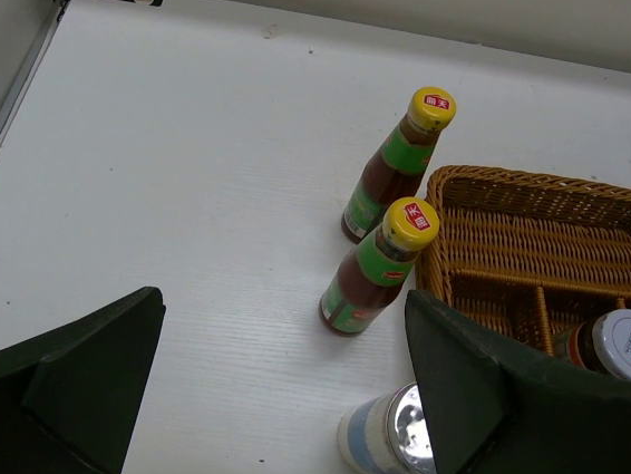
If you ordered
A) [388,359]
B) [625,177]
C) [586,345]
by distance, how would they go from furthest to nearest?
[625,177], [388,359], [586,345]

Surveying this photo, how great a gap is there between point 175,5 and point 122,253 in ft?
1.23

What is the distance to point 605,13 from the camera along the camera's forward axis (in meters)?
0.63

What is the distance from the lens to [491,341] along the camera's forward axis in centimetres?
9.5

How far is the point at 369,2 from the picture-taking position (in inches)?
24.64

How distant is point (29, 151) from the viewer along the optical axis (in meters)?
0.46

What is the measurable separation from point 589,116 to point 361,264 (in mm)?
508

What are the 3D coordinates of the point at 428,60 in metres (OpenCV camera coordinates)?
(0.159, -0.247, 0.627)

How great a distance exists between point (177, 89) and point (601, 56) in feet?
2.06

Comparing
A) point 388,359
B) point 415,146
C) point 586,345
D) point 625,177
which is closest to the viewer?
point 415,146

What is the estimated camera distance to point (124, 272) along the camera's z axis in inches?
16.34

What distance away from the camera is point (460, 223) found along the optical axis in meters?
0.50

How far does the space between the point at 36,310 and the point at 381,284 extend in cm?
31.2

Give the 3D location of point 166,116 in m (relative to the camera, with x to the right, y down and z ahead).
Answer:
(-0.174, -0.141, 0.508)

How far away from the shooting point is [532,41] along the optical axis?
2.188 ft

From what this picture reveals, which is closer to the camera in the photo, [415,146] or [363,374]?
[415,146]

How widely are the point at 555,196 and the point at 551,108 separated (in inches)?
7.77

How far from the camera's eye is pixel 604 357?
352mm

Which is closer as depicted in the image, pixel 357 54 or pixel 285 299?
pixel 285 299

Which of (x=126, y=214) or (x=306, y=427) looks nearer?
(x=306, y=427)

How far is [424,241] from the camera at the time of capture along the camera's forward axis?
10.57 inches

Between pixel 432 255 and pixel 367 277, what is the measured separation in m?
0.12

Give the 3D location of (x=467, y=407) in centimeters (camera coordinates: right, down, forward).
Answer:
(3.3, 3.7, 9.4)
